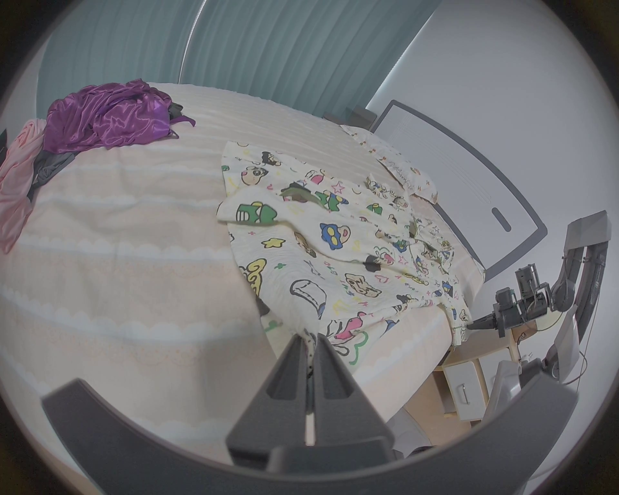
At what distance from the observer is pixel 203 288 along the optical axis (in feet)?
0.434

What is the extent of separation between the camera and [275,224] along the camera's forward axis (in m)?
0.178

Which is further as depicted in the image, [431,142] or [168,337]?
[431,142]

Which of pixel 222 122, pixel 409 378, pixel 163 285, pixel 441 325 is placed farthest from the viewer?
pixel 222 122

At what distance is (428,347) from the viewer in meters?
0.199

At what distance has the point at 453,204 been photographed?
2.623ft

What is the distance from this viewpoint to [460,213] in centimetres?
76.7

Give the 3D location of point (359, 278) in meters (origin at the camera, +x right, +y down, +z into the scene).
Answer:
(0.065, 0.040, 0.203)

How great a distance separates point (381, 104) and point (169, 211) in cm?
182.0

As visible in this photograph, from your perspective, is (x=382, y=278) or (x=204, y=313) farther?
(x=382, y=278)

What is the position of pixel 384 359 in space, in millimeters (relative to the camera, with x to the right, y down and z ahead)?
(87, 129, 159)

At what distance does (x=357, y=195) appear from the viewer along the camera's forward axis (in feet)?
1.162

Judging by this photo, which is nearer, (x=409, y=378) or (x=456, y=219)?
(x=409, y=378)

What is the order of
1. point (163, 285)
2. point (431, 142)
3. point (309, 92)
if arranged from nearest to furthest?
point (163, 285)
point (431, 142)
point (309, 92)

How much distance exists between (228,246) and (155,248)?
76mm

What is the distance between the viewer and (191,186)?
0.640 feet

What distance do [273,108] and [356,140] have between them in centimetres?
54.2

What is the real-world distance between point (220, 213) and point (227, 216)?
0.037 feet

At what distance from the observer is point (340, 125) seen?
992 mm

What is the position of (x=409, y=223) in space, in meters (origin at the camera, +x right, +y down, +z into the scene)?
(0.271, -0.064, 0.402)

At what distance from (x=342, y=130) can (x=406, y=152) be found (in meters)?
0.509

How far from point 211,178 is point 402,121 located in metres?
1.496

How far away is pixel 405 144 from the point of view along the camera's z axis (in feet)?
3.378
